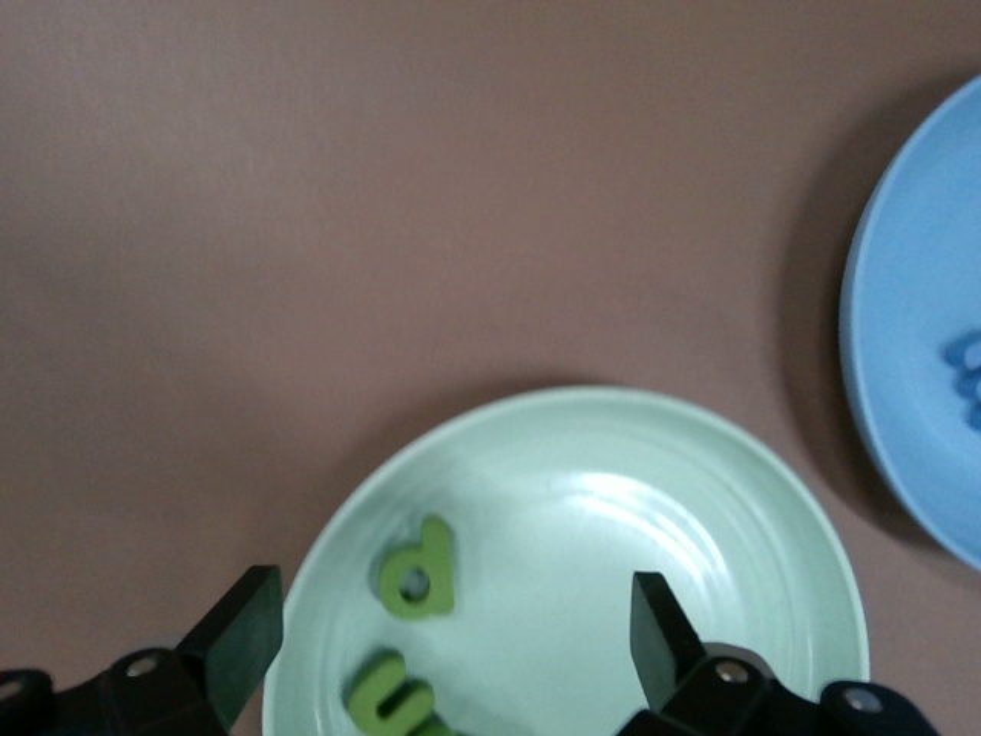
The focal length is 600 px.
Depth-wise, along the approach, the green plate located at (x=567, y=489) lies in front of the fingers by 5cm.
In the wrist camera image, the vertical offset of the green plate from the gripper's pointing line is 2cm up.
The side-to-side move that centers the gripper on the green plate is 4cm right.
